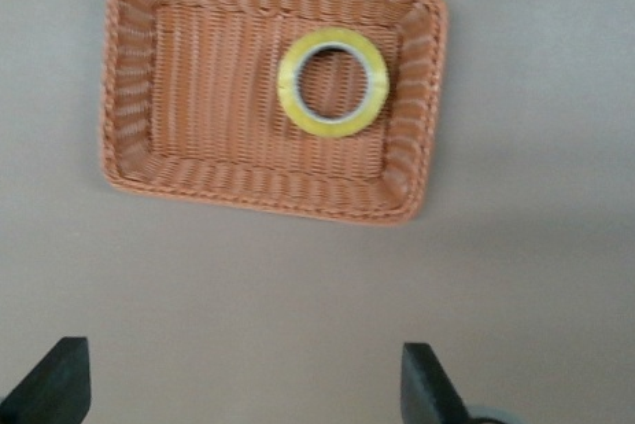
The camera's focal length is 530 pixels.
Input: Please work out how wide the tape is. (in inches) Reply in plain English.
Output: It's about 4.5 inches across.
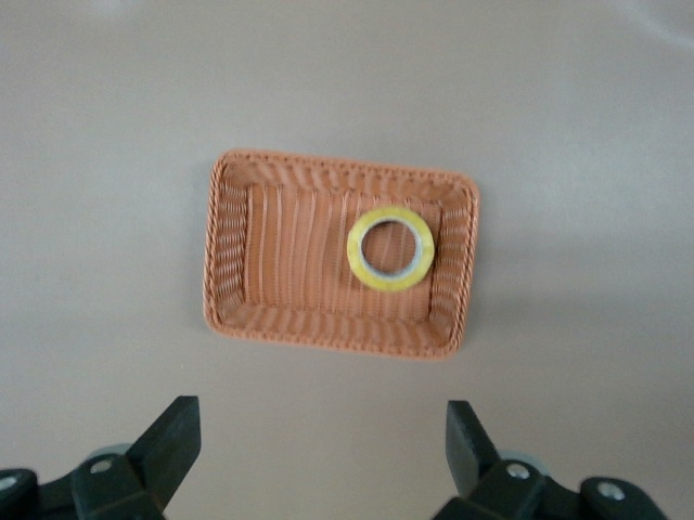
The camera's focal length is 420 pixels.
Input: Please work out how wide the brown basket is. (in inches) Reply in plain English.
Output: It's about 9.6 inches across.
